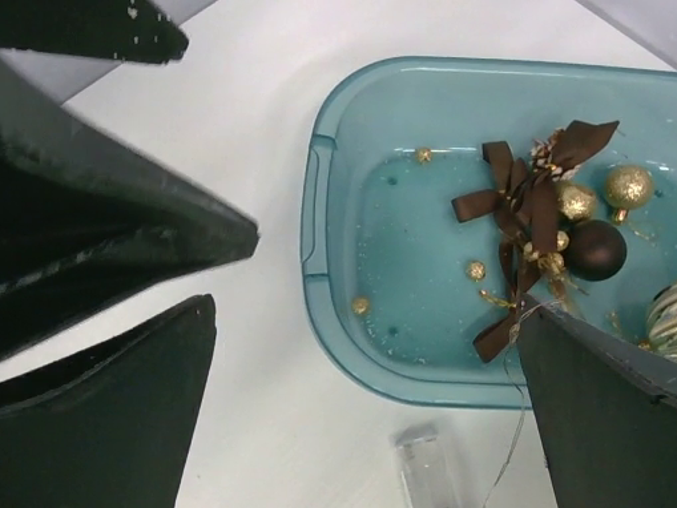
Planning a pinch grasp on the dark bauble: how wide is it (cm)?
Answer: 4 cm.
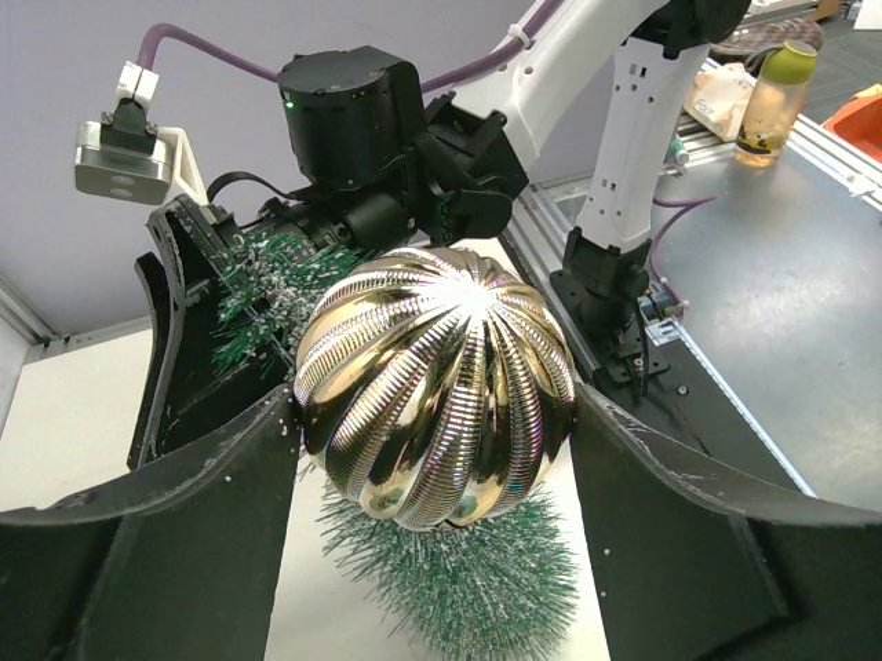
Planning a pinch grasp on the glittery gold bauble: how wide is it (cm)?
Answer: 7 cm.
